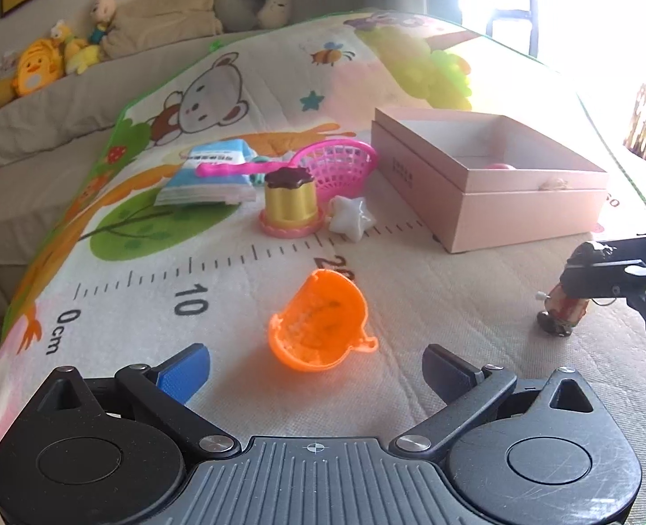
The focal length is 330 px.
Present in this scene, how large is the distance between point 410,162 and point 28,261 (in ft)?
3.109

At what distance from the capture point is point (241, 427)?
14.2 centimetres

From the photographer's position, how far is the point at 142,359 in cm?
17.0

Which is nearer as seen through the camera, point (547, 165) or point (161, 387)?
point (161, 387)

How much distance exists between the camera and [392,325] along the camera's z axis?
194mm

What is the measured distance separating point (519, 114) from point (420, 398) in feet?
1.792

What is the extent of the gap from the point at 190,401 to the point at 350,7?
1.486m

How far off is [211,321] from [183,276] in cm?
5.6

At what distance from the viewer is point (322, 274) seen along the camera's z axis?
17.7 centimetres

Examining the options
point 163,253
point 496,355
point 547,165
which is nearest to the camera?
point 496,355

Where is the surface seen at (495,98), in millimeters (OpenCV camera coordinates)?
(313, -296, 494)

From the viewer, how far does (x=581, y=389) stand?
2.77 inches

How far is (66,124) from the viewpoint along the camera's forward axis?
97.2 cm

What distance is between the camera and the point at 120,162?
0.628m

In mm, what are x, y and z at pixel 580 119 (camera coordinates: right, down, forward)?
(465, -258, 428)

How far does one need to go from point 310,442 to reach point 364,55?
0.653 metres

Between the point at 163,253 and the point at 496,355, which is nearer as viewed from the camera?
the point at 496,355

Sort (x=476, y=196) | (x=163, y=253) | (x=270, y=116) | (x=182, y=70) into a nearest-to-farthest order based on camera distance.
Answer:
1. (x=476, y=196)
2. (x=163, y=253)
3. (x=270, y=116)
4. (x=182, y=70)

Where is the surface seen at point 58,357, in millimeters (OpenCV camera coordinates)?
(-175, 63, 164)

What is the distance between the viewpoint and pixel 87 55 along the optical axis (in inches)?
34.50

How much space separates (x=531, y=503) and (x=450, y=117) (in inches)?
16.49

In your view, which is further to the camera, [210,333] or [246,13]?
[246,13]

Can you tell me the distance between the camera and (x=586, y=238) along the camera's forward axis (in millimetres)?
266
